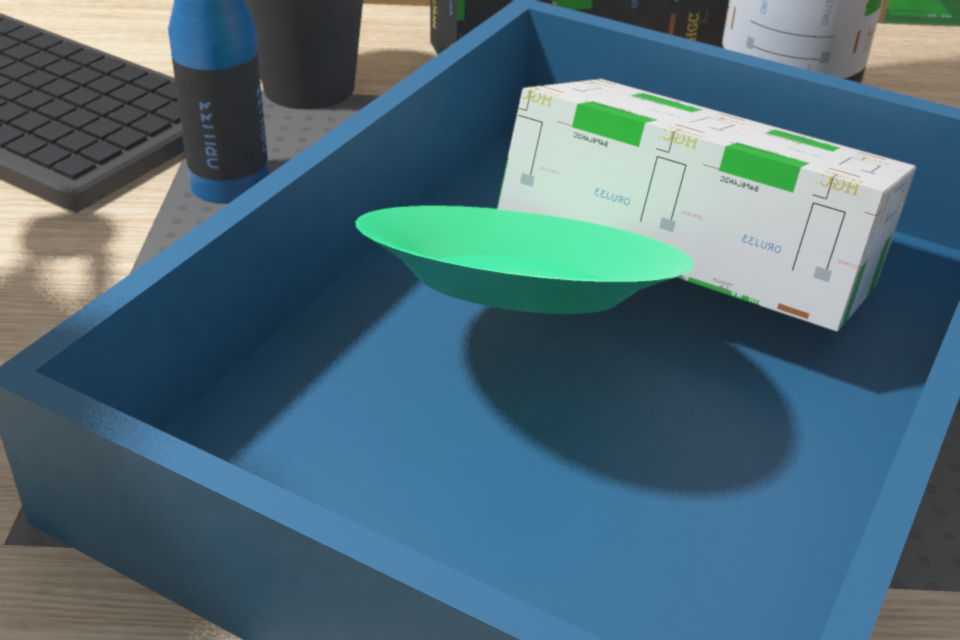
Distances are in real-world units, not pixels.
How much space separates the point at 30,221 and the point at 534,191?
273 mm

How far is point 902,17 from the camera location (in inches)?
105.36

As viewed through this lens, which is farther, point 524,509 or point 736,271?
point 736,271

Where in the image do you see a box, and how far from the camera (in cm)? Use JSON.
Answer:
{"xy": [712, 193], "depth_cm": 52.0}

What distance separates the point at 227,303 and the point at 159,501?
0.431ft

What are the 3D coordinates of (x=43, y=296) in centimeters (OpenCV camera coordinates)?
(-21.3, -1.1, 57.3)

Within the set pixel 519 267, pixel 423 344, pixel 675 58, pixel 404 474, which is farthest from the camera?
pixel 675 58

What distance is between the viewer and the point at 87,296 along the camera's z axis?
574mm

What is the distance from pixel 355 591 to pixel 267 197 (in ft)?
0.682

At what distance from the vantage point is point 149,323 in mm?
464

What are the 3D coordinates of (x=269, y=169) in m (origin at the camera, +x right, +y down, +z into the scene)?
(-0.120, -0.086, 0.671)

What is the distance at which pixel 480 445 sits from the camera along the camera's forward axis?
49.6cm

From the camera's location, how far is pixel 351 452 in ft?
1.608

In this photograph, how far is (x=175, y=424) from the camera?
500 millimetres

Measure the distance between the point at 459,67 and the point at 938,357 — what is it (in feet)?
0.985

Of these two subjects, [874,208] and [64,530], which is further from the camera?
[874,208]

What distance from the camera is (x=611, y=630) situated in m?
0.423

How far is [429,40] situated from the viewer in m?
0.812
